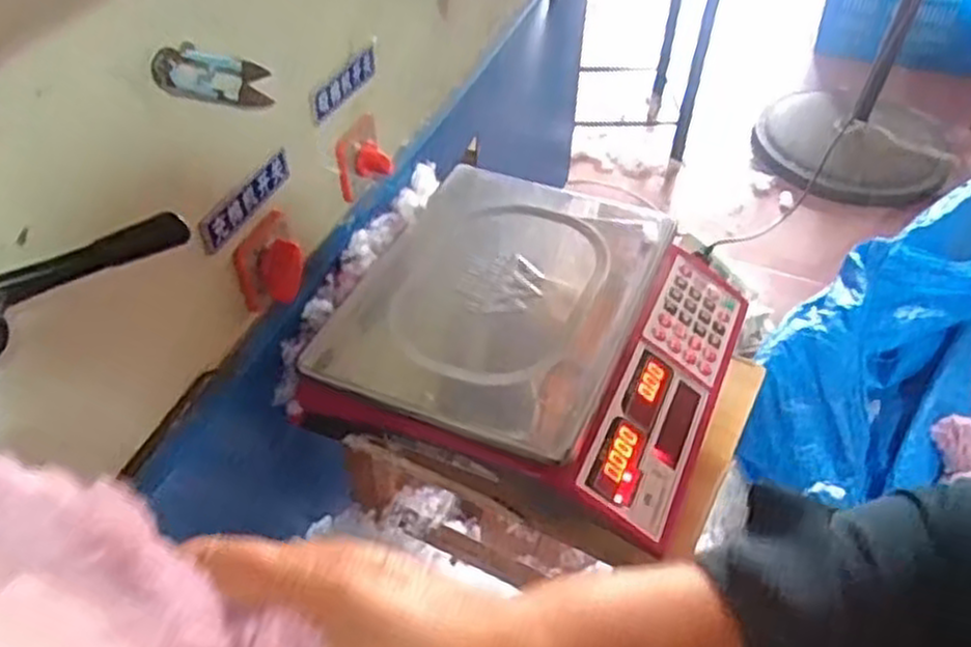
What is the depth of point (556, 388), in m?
0.645
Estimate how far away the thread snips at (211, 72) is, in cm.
50.5
